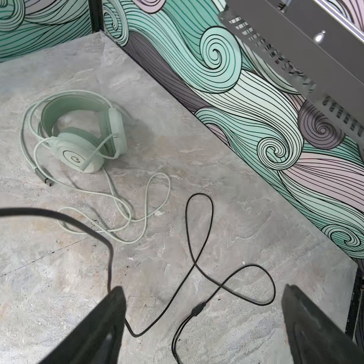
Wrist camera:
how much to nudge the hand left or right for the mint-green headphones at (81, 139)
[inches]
left 9.8
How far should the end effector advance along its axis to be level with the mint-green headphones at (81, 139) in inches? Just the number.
13.8
